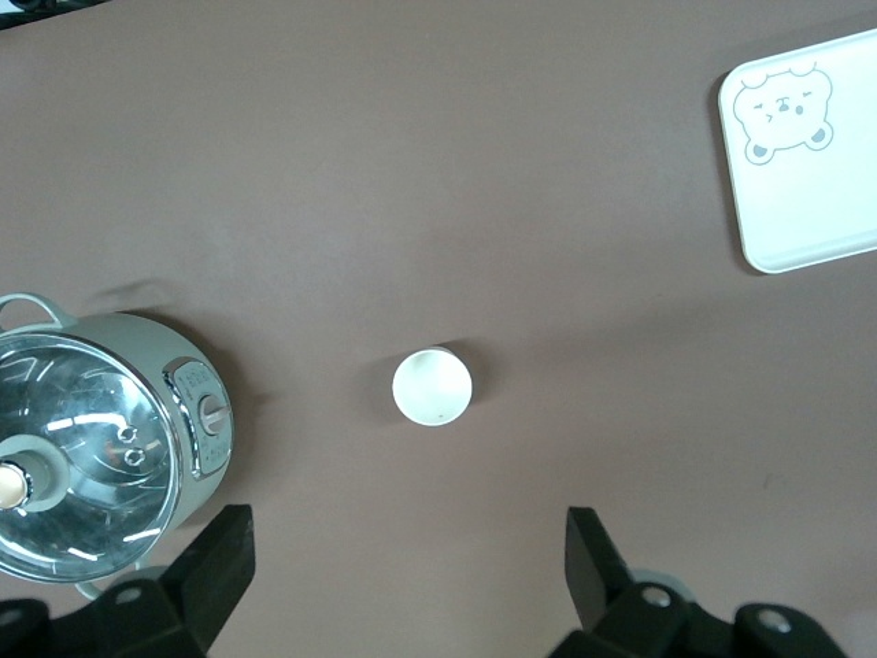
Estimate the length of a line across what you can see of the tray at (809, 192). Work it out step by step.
Real span ≈ 22.4 cm
Edges: (793, 50), (830, 261)
Apparent span = √((830 - 793)² + (261 - 50)²) = 214 px
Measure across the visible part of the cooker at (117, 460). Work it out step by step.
Real span ≈ 25.4 cm
Edges: (117, 314), (117, 570)
Apparent span = 570 - 314 = 256 px
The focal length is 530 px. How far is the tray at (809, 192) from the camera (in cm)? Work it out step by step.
Distance from the camera = focal length × real span / apparent span = 530 × 22.4 / 214 = 55.5 cm
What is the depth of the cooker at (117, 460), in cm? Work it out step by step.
Distance from the camera = focal length × real span / apparent span = 530 × 25.4 / 256 = 52.6 cm
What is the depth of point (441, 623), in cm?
64.4
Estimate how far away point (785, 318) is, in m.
0.587
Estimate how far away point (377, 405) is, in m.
0.610
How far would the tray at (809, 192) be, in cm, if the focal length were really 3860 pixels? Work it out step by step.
Distance from the camera = focal length × real span / apparent span = 3860 × 22.4 / 214 = 404.0 cm
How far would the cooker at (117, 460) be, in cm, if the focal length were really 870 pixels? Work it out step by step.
Distance from the camera = focal length × real span / apparent span = 870 × 25.4 / 256 = 86.3 cm
